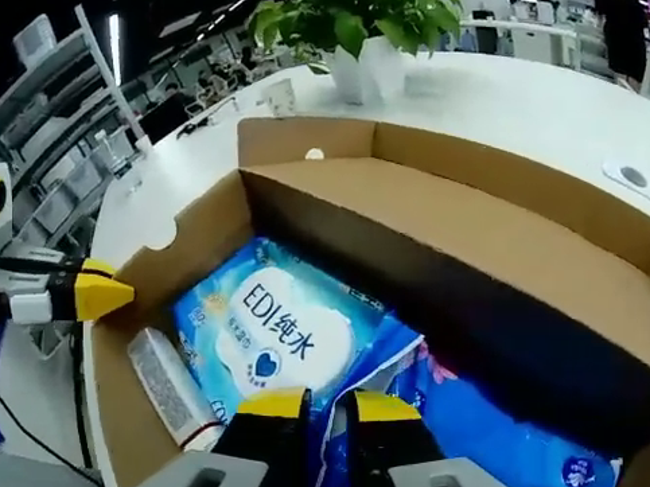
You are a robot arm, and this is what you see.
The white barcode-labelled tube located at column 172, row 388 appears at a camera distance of 5.1 inches.
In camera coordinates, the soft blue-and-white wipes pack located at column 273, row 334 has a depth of 6.2 inches.
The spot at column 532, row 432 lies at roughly 2.8 inches from the camera.
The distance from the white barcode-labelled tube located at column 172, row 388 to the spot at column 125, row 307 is 3.2 inches.
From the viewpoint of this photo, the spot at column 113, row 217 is 23.3 inches away.
